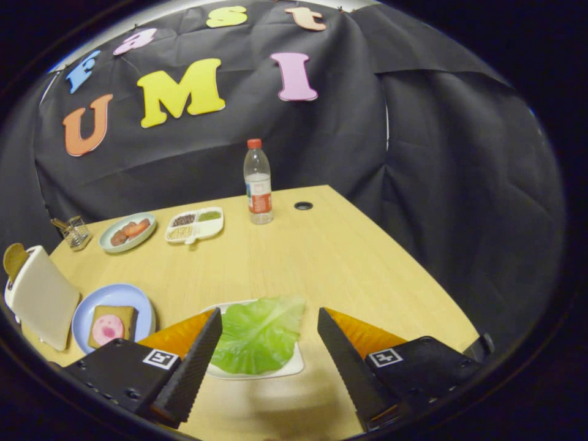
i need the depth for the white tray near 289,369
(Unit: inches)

Maybe 6.7 inches.

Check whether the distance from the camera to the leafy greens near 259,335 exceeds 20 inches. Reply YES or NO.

NO

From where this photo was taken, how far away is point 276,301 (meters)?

Roughly 0.282 meters.

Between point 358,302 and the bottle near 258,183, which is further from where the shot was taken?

The farther one is the bottle near 258,183.

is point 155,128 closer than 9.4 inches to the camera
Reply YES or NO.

NO

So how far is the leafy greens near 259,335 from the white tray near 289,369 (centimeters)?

Roughly 6.8 centimeters in a straight line.

